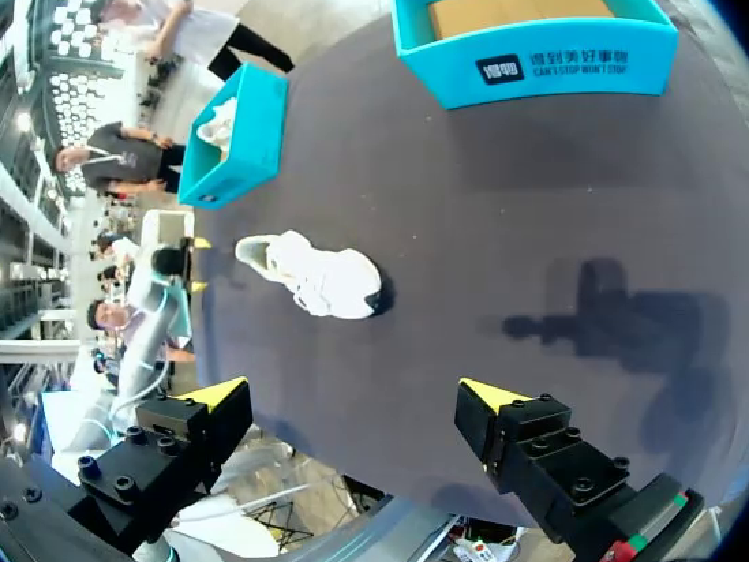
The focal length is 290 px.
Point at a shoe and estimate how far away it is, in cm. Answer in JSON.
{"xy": [333, 284], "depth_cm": 40.6}
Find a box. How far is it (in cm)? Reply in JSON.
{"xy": [213, 183], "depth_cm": 63.5}
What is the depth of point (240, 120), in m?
0.535
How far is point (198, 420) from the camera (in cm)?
6.6
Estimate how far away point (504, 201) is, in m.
0.326
